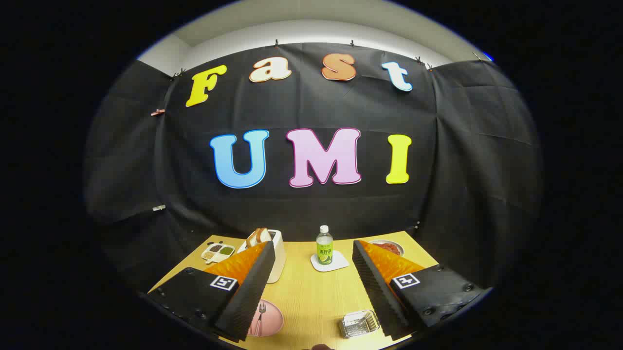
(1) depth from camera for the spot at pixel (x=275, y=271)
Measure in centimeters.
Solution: Approx. 45.2 cm
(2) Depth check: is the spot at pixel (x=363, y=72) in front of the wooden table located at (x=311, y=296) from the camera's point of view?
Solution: No
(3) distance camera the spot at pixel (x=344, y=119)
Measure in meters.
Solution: Approx. 0.735 m
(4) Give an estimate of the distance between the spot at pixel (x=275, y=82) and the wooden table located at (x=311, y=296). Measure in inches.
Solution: Approx. 43.4 in
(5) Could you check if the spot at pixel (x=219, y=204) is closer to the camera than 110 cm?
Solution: Yes
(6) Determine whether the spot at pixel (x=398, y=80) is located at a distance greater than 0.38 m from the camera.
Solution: Yes
